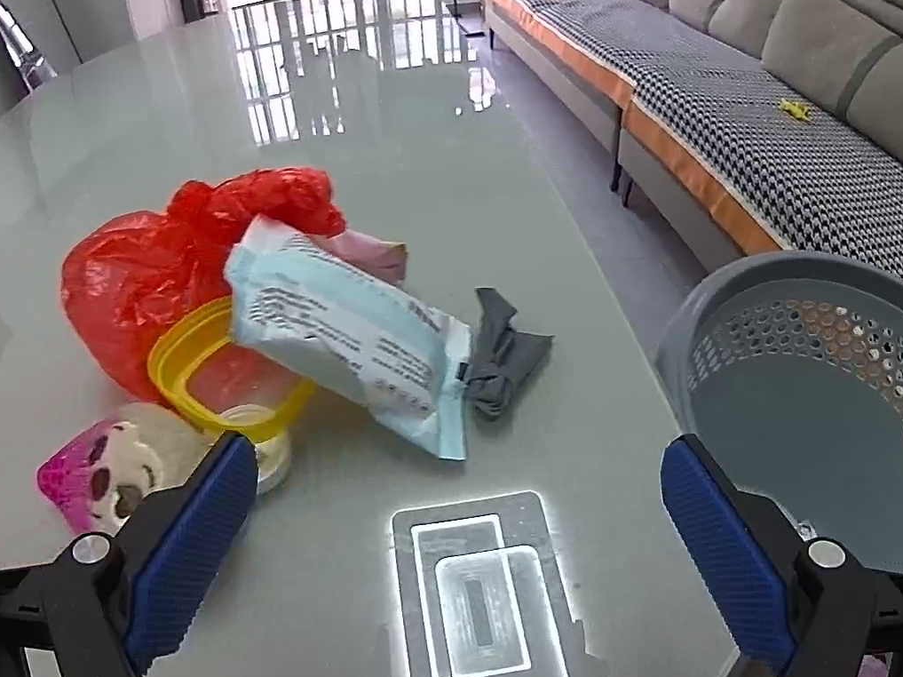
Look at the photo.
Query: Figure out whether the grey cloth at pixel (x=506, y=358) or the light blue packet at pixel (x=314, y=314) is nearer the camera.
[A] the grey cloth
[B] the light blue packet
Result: [B]
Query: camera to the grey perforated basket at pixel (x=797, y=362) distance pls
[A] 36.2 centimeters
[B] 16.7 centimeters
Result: [A]
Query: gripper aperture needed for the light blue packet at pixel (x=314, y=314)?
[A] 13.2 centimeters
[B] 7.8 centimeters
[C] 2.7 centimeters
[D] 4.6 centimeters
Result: [D]
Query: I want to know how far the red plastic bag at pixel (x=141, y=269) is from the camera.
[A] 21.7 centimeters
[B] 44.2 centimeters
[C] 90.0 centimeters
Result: [A]
